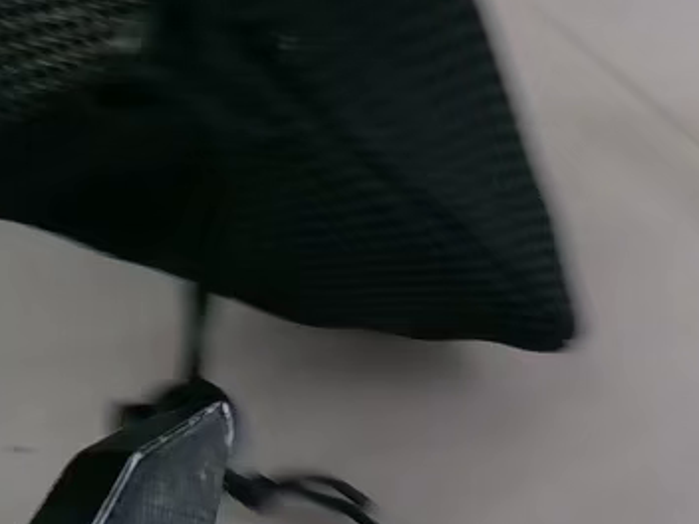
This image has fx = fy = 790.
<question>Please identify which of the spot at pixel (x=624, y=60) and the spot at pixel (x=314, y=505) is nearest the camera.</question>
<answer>the spot at pixel (x=314, y=505)</answer>
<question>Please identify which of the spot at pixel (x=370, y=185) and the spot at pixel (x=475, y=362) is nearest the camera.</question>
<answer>the spot at pixel (x=370, y=185)</answer>
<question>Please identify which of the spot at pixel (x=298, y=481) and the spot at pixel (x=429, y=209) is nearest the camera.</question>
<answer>the spot at pixel (x=429, y=209)</answer>
